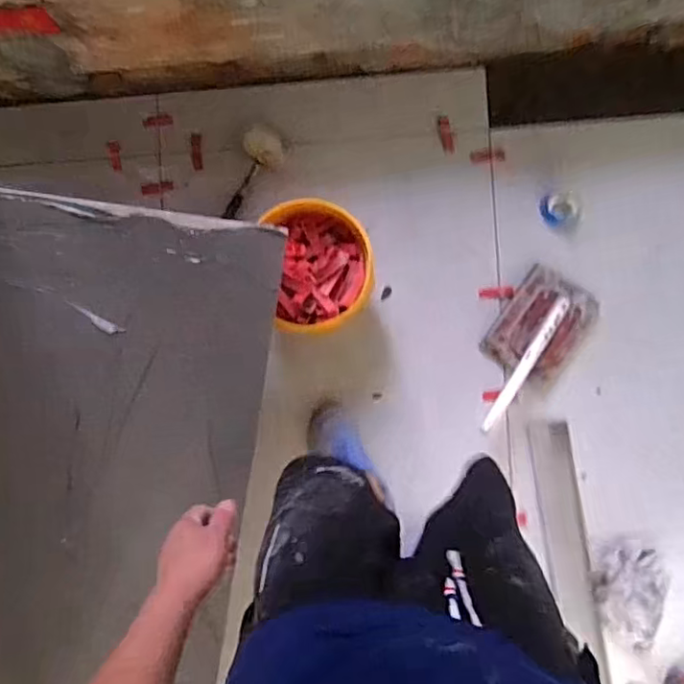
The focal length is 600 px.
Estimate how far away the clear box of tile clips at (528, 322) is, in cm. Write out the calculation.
Endpoints: (571, 281), (504, 376)
Real span: about 24.9 cm
Span in the image = sqrt((571 - 504)^2 + (376 - 281)^2) = 116 px
Depth = focal length * real span / span in the image = 600 * 24.9 / 116 = 128.8 cm
